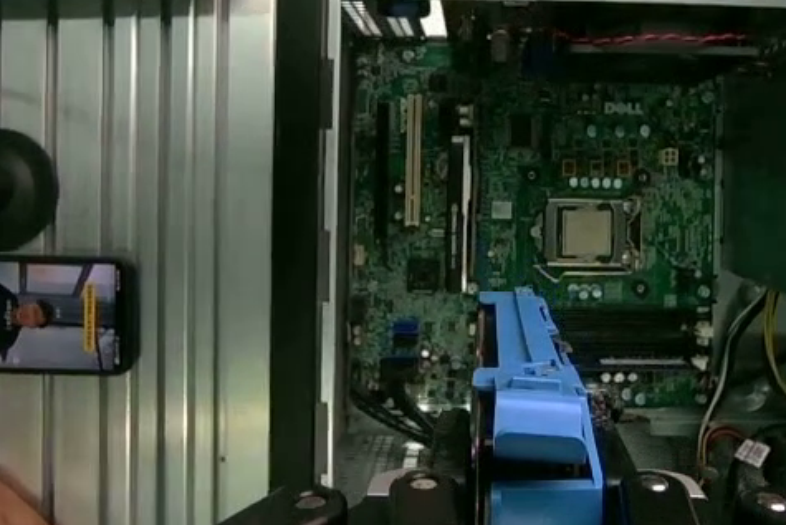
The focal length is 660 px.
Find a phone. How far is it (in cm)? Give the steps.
Position in the image: (35, 313)
Endpoints: (45, 373), (48, 257)
Apparent size = √((48 − 45)² + (373 − 257)²) = 116 px
Actual size ≈ 7.9 cm
Depth = focal length × actual size / apparent size = 660 × 7.9 / 116 = 44.9 cm
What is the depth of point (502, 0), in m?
0.290
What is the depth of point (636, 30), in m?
0.298
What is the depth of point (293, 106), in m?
0.282
